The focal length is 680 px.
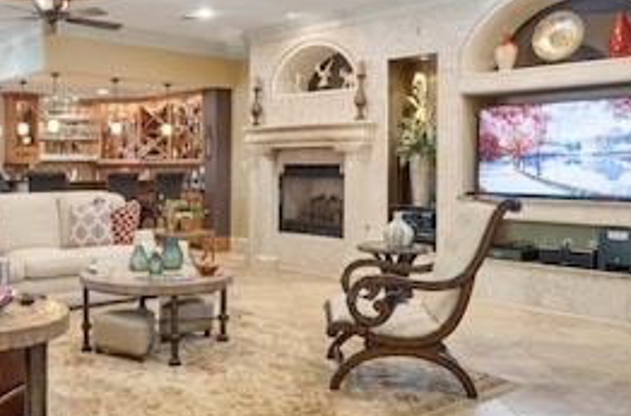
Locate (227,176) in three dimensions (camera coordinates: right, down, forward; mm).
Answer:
(-1269, -444, 9494)

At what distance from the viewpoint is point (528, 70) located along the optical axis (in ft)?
20.9

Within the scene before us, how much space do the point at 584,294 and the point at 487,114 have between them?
5.87ft

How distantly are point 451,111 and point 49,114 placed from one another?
5.40 m

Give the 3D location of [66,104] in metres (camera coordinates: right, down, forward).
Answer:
(-3.46, -1.43, 8.95)

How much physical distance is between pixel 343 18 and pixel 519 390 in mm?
4655

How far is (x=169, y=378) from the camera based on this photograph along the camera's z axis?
396cm

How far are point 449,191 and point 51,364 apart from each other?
163 inches

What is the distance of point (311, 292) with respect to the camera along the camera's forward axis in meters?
6.87

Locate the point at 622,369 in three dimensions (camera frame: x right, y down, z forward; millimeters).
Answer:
(1841, 987, 4764)

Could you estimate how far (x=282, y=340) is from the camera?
4937 mm

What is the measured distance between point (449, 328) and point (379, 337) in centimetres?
37

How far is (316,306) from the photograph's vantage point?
6190 millimetres

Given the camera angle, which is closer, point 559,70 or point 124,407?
point 124,407

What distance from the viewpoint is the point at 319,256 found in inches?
315

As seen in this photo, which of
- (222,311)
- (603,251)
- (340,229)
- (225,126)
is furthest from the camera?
(225,126)

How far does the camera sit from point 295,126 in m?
8.00

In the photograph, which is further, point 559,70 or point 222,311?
point 559,70

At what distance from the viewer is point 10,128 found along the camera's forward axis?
35.3ft

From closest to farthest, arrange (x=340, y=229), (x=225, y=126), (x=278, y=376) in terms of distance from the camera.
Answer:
(x=278, y=376), (x=340, y=229), (x=225, y=126)

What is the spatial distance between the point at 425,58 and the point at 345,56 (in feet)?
2.78

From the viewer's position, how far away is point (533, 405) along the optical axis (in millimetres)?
3963

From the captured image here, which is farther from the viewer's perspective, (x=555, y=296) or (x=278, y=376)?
(x=555, y=296)
